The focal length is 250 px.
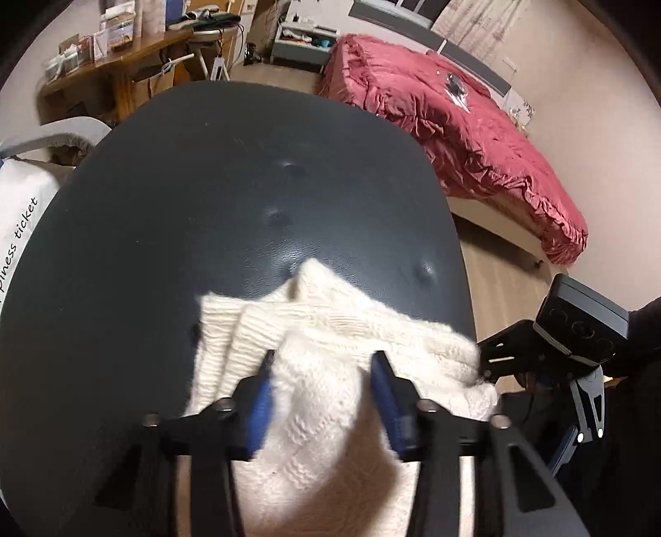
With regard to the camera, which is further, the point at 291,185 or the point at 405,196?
the point at 405,196

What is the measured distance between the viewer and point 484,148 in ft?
2.295

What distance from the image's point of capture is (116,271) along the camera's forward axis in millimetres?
173

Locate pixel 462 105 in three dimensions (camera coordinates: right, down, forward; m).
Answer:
(0.597, -0.795, 0.773)

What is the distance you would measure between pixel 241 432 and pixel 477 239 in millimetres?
1558

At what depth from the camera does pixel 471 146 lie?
689 mm

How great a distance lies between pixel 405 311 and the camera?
0.245 m

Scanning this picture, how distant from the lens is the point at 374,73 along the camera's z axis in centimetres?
66.9

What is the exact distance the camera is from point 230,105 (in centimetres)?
31.6

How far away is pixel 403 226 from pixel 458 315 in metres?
0.127

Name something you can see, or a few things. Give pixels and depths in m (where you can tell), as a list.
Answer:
- cluttered wooden desk [123,70]
- rumpled red bedspread [474,136]: 0.680 m
- grey bedside cabinet [301,45]

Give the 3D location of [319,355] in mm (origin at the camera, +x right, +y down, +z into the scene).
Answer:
(-3, 32, 121)

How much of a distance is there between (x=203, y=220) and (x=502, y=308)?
4.677 ft

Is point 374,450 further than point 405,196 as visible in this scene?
No

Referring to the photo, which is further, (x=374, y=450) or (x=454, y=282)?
(x=454, y=282)

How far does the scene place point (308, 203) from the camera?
10.58 inches

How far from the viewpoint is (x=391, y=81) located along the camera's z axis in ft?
2.056

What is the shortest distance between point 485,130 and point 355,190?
36.06 inches
